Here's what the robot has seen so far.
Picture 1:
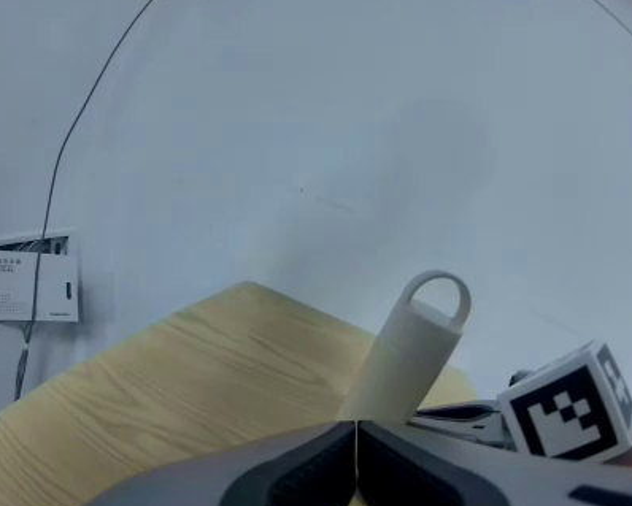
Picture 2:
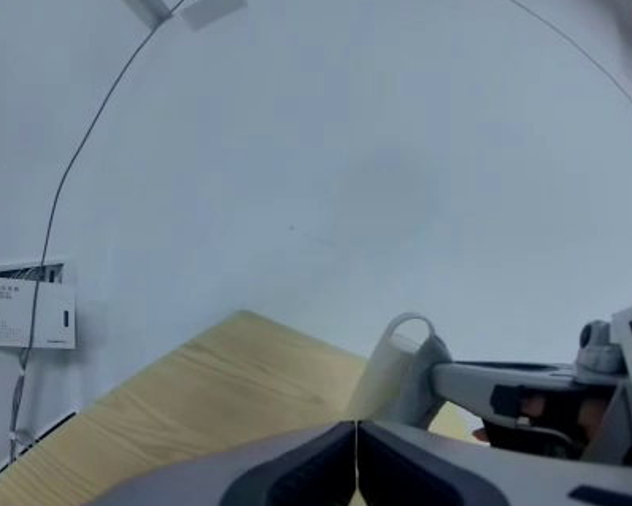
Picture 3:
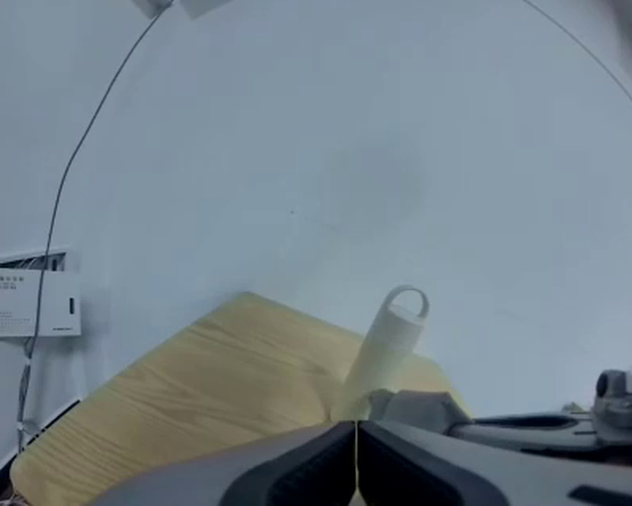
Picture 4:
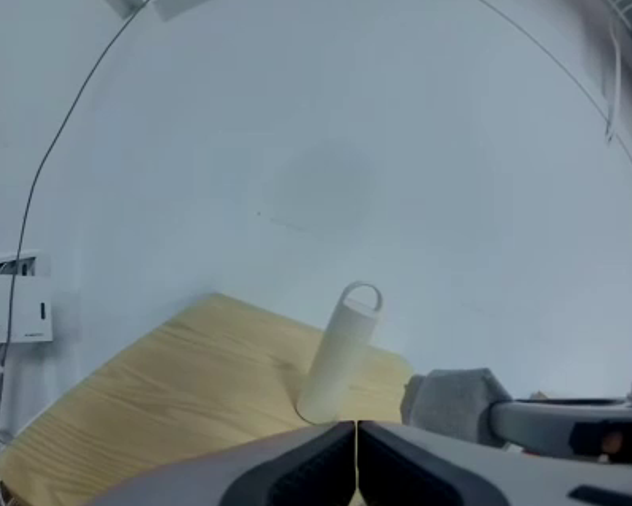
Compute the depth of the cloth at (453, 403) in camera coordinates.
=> I'd estimate 13.4 cm.
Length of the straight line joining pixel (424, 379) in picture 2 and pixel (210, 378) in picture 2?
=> About 30.4 cm.
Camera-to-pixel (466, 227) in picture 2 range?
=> 55.2 cm or so.
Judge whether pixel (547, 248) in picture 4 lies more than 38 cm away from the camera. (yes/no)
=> yes
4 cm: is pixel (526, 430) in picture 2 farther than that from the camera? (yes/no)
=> yes
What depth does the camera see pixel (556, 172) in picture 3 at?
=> Maybe 54.0 cm.
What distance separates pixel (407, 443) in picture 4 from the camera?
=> Looks like 6.6 cm.
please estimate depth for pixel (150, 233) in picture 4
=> Estimated at 65.0 cm.
